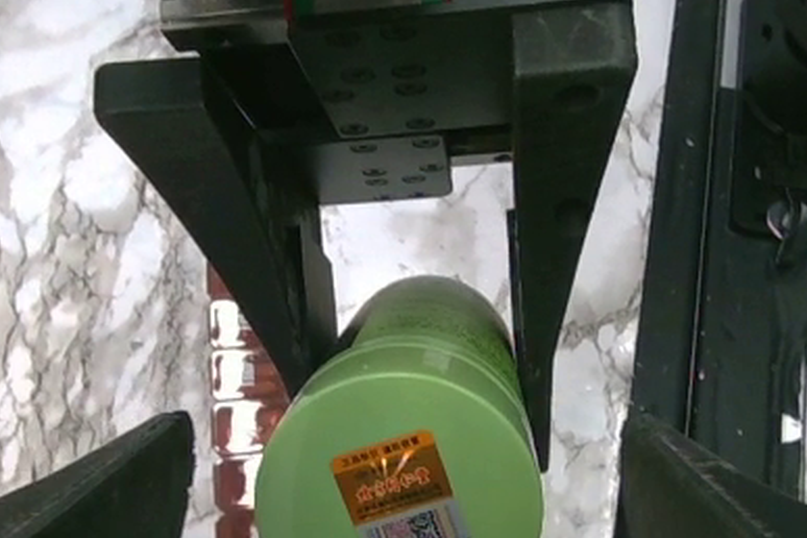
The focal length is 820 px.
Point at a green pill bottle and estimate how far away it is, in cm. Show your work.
Location: (399, 478)
Edge pixels: (257, 495), (527, 433)
Apparent size = sqrt((527 - 257)^2 + (495 - 433)^2) = 277 px
Real size ≈ 4.7 cm
Depth = focal length * real size / apparent size = 820 * 4.7 / 277 = 13.9 cm
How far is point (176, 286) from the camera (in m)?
0.470
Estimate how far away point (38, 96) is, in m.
0.518
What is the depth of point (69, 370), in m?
0.448
